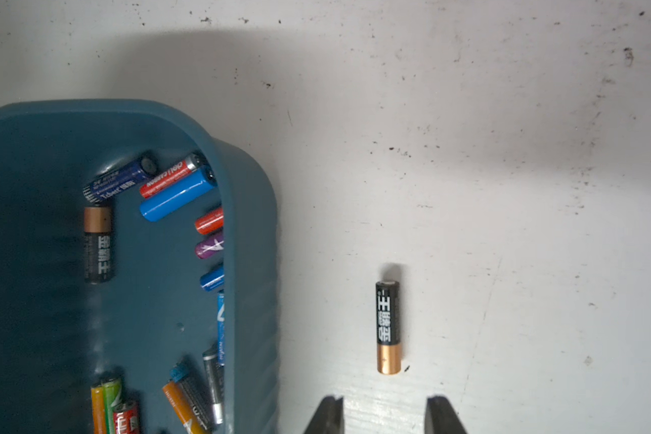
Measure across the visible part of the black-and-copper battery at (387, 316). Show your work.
Actual span ~ 5.0 cm
Endpoints: (387, 280), (389, 374)
Span in pixels = sqrt((389 - 387)**2 + (374 - 280)**2) = 94 px
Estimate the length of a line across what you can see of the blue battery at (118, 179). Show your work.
Actual span ~ 5.0 cm
Endpoints: (85, 196), (154, 162)
Span in pixels = sqrt((154 - 85)**2 + (196 - 162)**2) = 77 px
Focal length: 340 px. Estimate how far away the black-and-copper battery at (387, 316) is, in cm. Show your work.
Distance = focal length * actual span / span in pixels = 340 * 5.0 / 94 = 18.1 cm
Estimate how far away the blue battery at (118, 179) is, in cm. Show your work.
Distance = focal length * actual span / span in pixels = 340 * 5.0 / 77 = 22.1 cm
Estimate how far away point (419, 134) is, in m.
0.193
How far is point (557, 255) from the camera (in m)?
0.184
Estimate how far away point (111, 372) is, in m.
0.237
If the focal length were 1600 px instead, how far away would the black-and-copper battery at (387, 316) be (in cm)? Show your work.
Distance = focal length * actual span / span in pixels = 1600 * 5.0 / 94 = 85.1 cm
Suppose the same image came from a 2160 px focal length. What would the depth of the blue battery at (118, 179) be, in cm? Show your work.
Distance = focal length * actual span / span in pixels = 2160 * 5.0 / 77 = 140.3 cm
